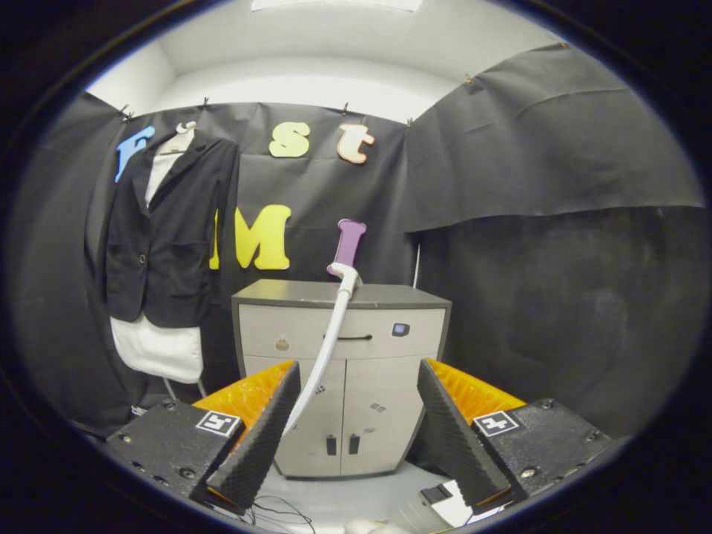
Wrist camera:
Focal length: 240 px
(1) From this vantage point, how far off is the point at (182, 240)?
a) 25 centimetres
b) 51 centimetres
c) 12 centimetres
Solution: b
(2) Which is further off, the garment steamer at (331, 334) or the cabinet at (357, 348)?
a) the garment steamer
b) the cabinet
Solution: b
(3) What's the z-distance of the point at (392, 186) from the camera?
a) 110 centimetres
b) 60 centimetres
Solution: a
(4) What distance is the clothes at (167, 237) from the camera at?
a) 50 centimetres
b) 107 centimetres
c) 11 centimetres
d) 23 centimetres
Solution: a
(5) What's the range from the camera to the point at (453, 327)?
a) 82 centimetres
b) 40 centimetres
c) 169 centimetres
Solution: a
(6) How far into the scene is the point at (514, 246), counting from the camera?
a) 110 centimetres
b) 58 centimetres
Solution: b
(7) Let me know the depth of the point at (397, 274).
a) 29 centimetres
b) 71 centimetres
c) 45 centimetres
d) 112 centimetres
Solution: d
